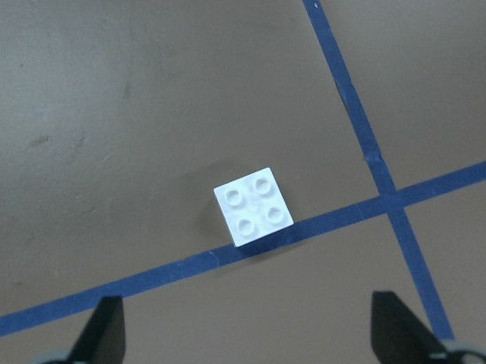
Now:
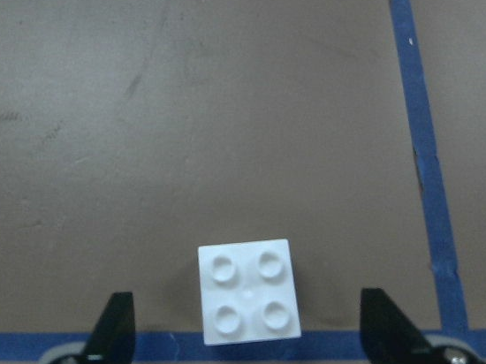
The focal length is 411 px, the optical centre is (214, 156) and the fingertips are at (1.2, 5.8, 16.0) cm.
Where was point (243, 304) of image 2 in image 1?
[253, 215]
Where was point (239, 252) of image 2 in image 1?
[241, 184]
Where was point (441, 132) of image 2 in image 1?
[351, 66]
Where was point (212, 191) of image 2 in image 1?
[208, 150]
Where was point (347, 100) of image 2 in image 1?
[283, 60]
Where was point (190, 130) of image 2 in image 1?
[179, 113]
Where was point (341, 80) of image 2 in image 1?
[275, 47]
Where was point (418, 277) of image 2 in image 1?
[358, 167]
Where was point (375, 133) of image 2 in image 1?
[308, 79]
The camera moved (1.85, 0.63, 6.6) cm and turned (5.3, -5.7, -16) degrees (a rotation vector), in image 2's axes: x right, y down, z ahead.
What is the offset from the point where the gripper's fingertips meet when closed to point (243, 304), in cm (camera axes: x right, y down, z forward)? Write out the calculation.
Same point in image 1: (253, 215)
Lens distortion: small
With the camera's turn undone = (253, 215) rotated by (-5.3, 5.7, 16) degrees = (272, 270)
Parallax in y = 270 − 304 = -34 px
Pixels from centre = 270 − 156 = 114 px
Depth = (focal length × move down − pixels from centre × move ahead) ÷ parallax = (411 × 0.63 − 114 × 6.6) ÷ (-34) = (258.93 − 752.4) ÷ (-34) = -493.47 ÷ (-34) = 14.5 cm
Right of the camera = (x − centre x) × depth ÷ focal length = (243 − 214) × 14.5 ÷ 411 = 1.0 cm
Down from the camera = (y − centre y) × depth ÷ focal length = (304 − 156) × 14.5 ÷ 411 = 5.2 cm
Offset = (right, down, depth) − fingertips = (1.0, 5.2, 14.5) − (1.2, 5.8, 16.0) = (-0.2, -0.6, -1.5) cm
Between the fingers? yes
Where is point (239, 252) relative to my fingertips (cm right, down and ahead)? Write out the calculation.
Same point in image 1: (241, 184)
Lens distortion: small
With the camera's turn undone = (241, 184) rotated by (-5.3, 5.7, 16) degrees = (268, 235)
Parallax in x = 268 − 239 = 29 px
Pixels from centre = 268 − 214 = 54 px
Depth = (focal length × move right − pixels from centre × move ahead) ÷ parallax = (411 × 1.85 − 54 × 6.6) ÷ 29 = (760.35 − 356.4) ÷ 29 = 403.95 ÷ 29 = 13.9 cm
Right of the camera = (x − centre x) × depth ÷ focal length = (239 − 214) × 13.9 ÷ 411 = 0.8 cm
Down from the camera = (y − centre y) × depth ÷ focal length = (252 − 156) × 13.9 ÷ 411 = 3.2 cm
Offset = (right, down, depth) − fingertips = (0.8, 3.2, 13.9) − (1.2, 5.8, 16.0) = (-0.4, -2.6, -2.1) cm
Between the fingers? no
